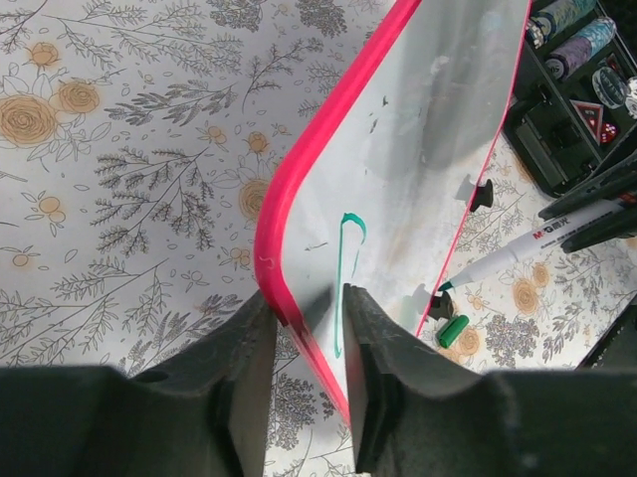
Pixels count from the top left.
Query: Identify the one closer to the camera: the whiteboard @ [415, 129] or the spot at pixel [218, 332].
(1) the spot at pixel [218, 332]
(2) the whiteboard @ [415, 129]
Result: 1
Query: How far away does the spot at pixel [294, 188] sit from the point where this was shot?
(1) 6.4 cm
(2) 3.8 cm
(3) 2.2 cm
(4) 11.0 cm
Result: 4
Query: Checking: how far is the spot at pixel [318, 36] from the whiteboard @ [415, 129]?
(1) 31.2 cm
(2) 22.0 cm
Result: 1
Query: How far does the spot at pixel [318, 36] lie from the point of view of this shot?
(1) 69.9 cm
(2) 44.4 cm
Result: 2
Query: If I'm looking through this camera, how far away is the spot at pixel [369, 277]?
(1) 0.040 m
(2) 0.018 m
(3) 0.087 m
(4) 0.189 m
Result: 4
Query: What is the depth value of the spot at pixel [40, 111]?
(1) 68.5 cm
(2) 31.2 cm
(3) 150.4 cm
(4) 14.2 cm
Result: 2
